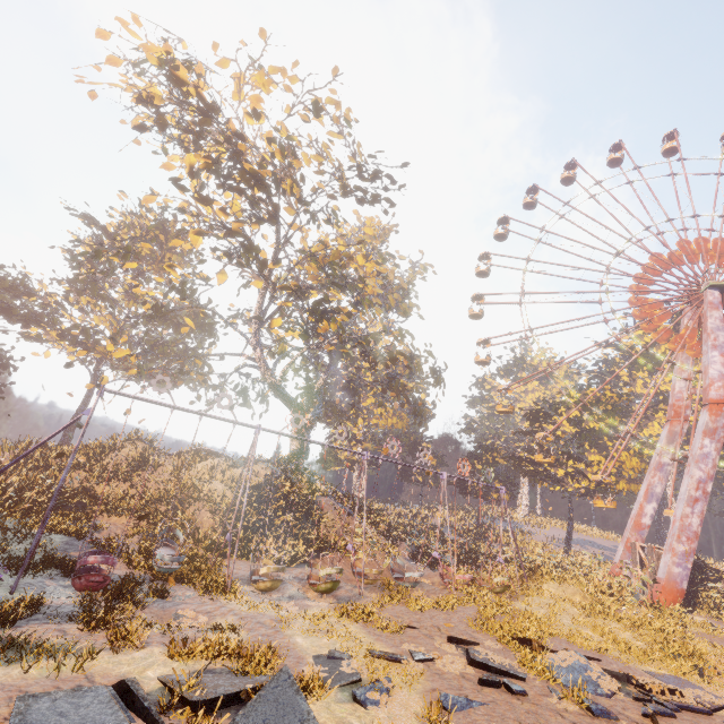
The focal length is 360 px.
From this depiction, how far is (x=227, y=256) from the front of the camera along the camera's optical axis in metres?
23.3

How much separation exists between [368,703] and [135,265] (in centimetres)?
2201

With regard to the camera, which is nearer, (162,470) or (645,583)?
(162,470)

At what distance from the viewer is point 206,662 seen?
27.5 feet

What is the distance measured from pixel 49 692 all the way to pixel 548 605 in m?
22.7

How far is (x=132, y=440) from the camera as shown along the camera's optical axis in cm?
2730

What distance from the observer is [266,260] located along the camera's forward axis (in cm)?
2492

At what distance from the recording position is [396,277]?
143 feet

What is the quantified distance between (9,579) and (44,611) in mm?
2148

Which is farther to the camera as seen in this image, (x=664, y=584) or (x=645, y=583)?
(x=645, y=583)

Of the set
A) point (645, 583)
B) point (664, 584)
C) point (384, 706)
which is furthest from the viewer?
point (645, 583)

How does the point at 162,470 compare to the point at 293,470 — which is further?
the point at 293,470

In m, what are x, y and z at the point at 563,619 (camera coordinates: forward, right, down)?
(18.33, 10.22, 13.03)

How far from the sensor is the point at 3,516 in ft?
49.6

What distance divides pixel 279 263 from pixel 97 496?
19450mm

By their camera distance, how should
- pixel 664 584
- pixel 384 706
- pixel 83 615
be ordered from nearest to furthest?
pixel 384 706 < pixel 83 615 < pixel 664 584

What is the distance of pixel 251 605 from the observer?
12.2 m

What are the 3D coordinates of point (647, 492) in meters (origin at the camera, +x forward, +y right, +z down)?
(33.00, 26.04, 11.91)

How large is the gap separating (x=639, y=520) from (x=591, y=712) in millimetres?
30503

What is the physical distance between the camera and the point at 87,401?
4228 centimetres

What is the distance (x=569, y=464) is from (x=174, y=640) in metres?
38.9

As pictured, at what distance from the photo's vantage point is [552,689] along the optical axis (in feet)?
33.2

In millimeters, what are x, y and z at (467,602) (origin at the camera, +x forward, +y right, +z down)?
(18000, 5259, 11953)
